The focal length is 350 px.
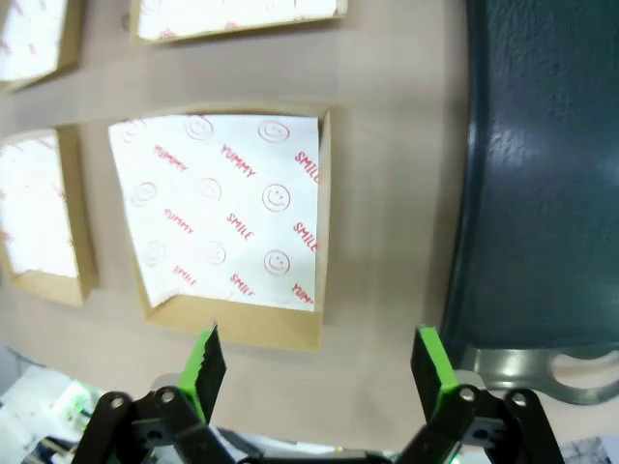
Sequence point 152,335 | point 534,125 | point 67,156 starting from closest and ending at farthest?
point 534,125 → point 67,156 → point 152,335

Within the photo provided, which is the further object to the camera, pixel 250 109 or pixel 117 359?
pixel 117 359

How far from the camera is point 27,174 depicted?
0.245m

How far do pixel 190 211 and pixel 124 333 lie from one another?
0.479 ft

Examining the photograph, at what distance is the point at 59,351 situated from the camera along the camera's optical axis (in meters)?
0.316

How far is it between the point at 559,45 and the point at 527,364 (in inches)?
8.46

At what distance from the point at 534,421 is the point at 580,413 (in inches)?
9.69

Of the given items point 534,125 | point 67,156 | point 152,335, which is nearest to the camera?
point 534,125

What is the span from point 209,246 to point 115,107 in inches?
4.90

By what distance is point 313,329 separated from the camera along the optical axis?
0.222 metres

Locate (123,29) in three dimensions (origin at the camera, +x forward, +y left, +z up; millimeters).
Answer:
(193, 137, 151)

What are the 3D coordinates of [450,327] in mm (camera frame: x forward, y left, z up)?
(197, -82, -53)

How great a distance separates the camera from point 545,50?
0.500 feet

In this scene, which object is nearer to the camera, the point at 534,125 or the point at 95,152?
the point at 534,125

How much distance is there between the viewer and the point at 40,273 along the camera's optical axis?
0.276m

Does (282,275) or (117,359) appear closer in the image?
(282,275)

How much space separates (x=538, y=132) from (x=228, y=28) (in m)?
0.192

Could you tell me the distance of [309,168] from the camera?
8.05 inches

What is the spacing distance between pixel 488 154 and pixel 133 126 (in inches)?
8.21

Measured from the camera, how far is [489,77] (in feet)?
0.540

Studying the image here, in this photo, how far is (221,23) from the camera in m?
0.181

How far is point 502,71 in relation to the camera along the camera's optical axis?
0.534 ft

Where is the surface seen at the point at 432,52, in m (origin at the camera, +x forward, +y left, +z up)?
(0.171, -0.067, 0.106)
